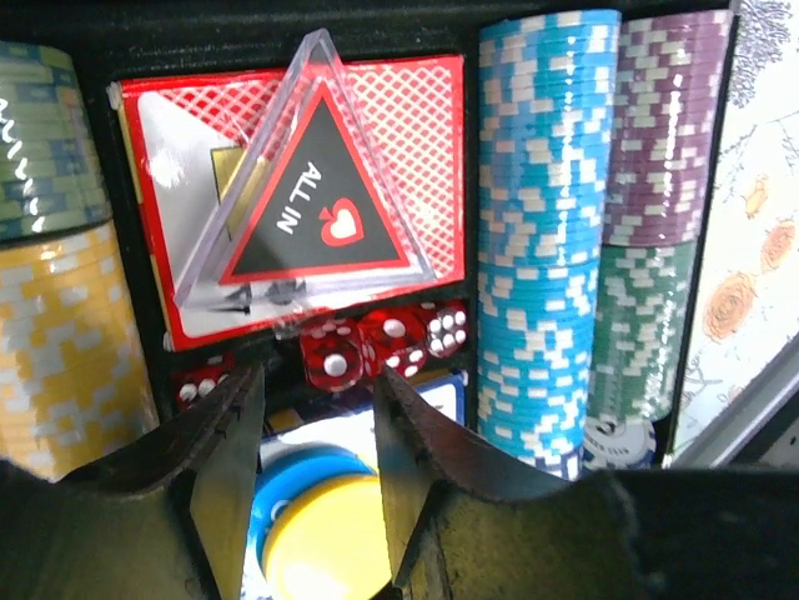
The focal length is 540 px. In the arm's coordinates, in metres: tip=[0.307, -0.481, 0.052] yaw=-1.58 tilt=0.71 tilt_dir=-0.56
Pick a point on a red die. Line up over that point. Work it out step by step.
Red die: at (330, 338)
Where the gripper would land: (302, 361)
Gap right in the image ≈ 0.009 m
Gap up in the image ≈ 0.006 m
Image right, in the arm's axes = (cos(yaw), sin(yaw)) = (cos(-1.58), sin(-1.58)) = (-0.009, -1.000)
Image up, in the arm's axes = (-sin(yaw), cos(yaw)) = (1.000, -0.009)
Move = gap right * image right + gap up * image up = 0.009 * (-0.009, -1.000) + 0.006 * (1.000, -0.009) = (0.006, -0.009) m
New position = tip + move = (0.307, -0.481) + (0.006, -0.009) = (0.313, -0.490) m
Distance to move = sqrt(0.006^2 + (-0.009)^2) = 0.011 m
Lined up before the move (within 0.02 m)? 0.011 < 0.02, so yes
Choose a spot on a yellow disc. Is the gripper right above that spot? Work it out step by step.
Yellow disc: at (326, 543)
Where the gripper would land: (302, 361)
Gap right in the image ≈ 0.002 m
Gap up in the image ≈ -0.054 m
Image right, in the arm's axes = (cos(yaw), sin(yaw)) = (cos(-1.58), sin(-1.58)) = (-0.009, -1.000)
Image up, in the arm's axes = (-sin(yaw), cos(yaw)) = (1.000, -0.009)
Move = gap right * image right + gap up * image up = 0.002 * (-0.009, -1.000) + (-0.054) * (1.000, -0.009) = (-0.054, -0.002) m
New position = tip + move = (0.307, -0.481) + (-0.054, -0.002) = (0.253, -0.483) m
Distance to move = sqrt((-0.054)^2 + (-0.002)^2) = 0.054 m
Lined up (within 0.02 m)? 0.054 >= 0.02, so no
